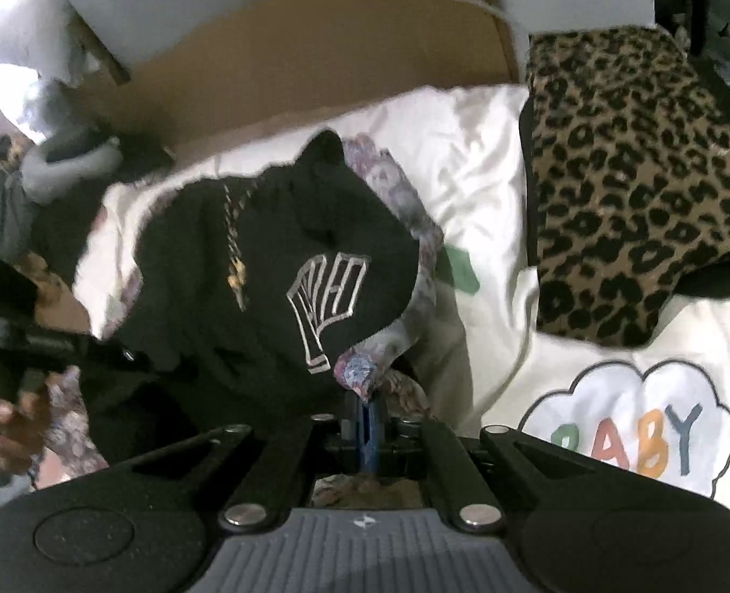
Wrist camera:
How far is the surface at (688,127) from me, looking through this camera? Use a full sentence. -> In camera coordinates, the surface at (688,127) has a depth of 22.7 cm.
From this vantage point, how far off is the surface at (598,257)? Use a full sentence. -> In this image, the depth of the surface at (598,257) is roughly 25.0 cm.
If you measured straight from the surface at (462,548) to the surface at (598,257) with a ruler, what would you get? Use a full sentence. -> Measured in 3D, the distance from the surface at (462,548) to the surface at (598,257) is 26.0 cm.
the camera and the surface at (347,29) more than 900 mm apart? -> No.
